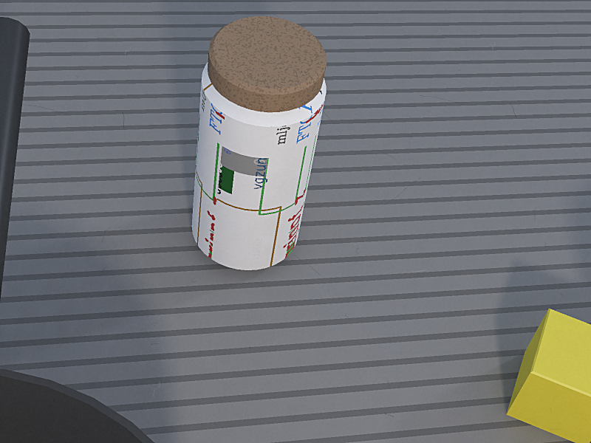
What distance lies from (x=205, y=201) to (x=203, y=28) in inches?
8.11

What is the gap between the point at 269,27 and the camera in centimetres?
47.6

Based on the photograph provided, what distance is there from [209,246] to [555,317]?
0.186m

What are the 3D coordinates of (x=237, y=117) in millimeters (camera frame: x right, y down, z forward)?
(-27, -49, 460)

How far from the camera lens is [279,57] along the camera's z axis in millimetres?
462

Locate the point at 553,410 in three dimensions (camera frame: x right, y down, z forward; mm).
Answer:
(129, 94, 492)

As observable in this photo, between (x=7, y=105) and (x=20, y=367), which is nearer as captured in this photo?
(x=7, y=105)

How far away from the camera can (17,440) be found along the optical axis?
1.297 ft

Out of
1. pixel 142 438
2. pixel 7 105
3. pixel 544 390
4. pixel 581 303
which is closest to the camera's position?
pixel 142 438

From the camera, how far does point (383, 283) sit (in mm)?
557

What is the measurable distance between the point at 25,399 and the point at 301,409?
16.8 cm

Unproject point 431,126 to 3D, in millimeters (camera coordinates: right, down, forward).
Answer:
(89, -62, 646)

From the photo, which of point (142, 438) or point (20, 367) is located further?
point (20, 367)

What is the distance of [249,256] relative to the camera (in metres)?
0.534

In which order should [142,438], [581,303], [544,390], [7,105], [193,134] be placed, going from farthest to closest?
1. [193,134]
2. [581,303]
3. [544,390]
4. [7,105]
5. [142,438]

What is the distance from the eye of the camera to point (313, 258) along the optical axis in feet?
1.846

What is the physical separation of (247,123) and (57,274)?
0.489 feet

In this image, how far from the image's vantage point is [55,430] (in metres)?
0.383

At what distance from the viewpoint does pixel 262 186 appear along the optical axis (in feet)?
1.614

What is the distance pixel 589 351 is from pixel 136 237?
251mm

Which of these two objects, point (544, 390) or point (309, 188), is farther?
point (309, 188)

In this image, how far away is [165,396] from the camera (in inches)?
19.43

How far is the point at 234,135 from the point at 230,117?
0.010 m
